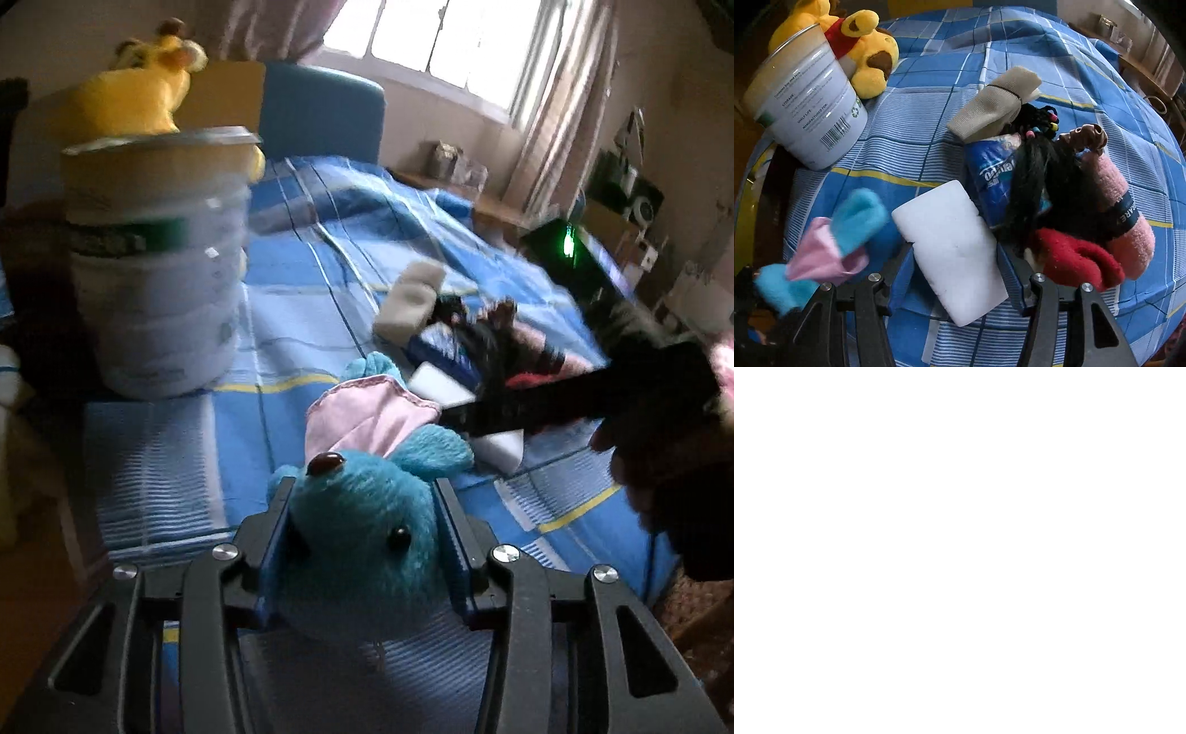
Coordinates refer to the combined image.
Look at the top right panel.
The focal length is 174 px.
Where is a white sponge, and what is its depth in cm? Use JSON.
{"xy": [952, 262], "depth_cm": 11.0}
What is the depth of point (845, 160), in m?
0.178
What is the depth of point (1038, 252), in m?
0.099
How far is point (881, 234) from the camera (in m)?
0.141
